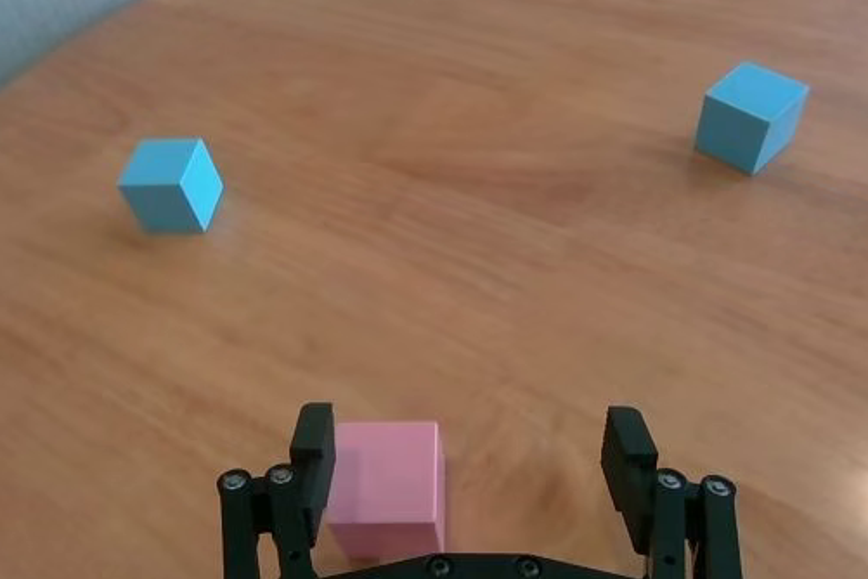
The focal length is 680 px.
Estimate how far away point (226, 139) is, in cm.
35.2
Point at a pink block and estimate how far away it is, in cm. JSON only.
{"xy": [387, 510], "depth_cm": 18.3}
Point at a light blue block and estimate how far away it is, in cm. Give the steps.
Pixel: (752, 108)
Edges: (729, 163), (767, 70)
Apparent size = √((767 - 729)² + (163 - 70)²) = 100 px
True size ≈ 4.2 cm
Depth = focal length · true size / apparent size = 680 · 4.2 / 100 = 28.6 cm
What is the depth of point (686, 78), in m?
0.342
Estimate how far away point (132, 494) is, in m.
0.227
